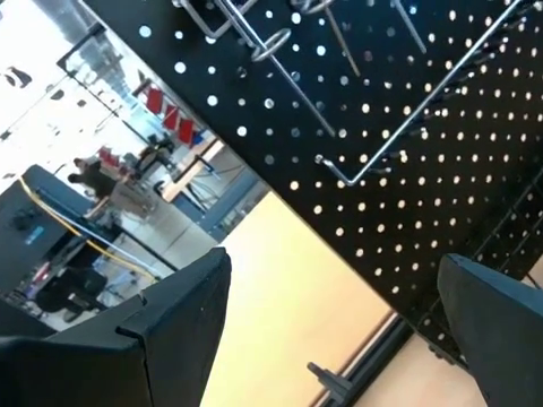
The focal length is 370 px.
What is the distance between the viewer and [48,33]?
340.4 centimetres

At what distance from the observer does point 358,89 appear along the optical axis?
0.25 meters

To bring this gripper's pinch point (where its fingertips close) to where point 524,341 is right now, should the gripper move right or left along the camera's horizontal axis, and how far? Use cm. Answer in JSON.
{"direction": "right", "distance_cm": 3.0}

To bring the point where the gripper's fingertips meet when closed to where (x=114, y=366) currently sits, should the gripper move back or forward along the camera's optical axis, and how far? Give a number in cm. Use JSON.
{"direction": "back", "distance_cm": 5.5}

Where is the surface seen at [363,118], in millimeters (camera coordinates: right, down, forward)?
(66, -60, 255)

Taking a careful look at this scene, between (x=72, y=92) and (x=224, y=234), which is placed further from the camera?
(x=72, y=92)

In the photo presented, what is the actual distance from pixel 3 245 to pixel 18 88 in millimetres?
1741

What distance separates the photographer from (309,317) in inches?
23.11

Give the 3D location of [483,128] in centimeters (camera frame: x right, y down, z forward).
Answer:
(17.7, -6.3, 29.1)

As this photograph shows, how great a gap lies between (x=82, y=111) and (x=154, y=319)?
4.04m

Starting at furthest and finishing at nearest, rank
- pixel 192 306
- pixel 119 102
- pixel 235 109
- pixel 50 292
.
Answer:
pixel 119 102
pixel 50 292
pixel 235 109
pixel 192 306

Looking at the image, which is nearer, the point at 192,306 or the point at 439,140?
the point at 192,306

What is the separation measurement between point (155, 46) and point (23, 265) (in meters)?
2.71

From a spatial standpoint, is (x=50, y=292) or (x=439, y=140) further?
(x=50, y=292)

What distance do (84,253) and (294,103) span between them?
245.7 cm

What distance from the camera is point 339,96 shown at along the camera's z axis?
246 millimetres

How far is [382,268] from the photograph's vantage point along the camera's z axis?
284 millimetres

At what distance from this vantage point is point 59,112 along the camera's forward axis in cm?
354.0

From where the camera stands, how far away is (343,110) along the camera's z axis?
249 millimetres

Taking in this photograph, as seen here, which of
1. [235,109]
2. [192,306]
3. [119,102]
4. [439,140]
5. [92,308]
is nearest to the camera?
[192,306]

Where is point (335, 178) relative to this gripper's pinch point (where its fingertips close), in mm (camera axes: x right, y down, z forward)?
(26, -38, 149)

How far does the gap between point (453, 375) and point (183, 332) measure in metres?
0.37

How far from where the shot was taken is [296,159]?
24.6cm

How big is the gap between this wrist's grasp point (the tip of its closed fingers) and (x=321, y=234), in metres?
0.16

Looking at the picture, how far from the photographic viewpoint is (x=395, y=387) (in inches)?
15.31

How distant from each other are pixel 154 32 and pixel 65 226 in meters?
2.45

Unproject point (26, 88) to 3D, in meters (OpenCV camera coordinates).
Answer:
(-2.160, -1.019, 3.430)
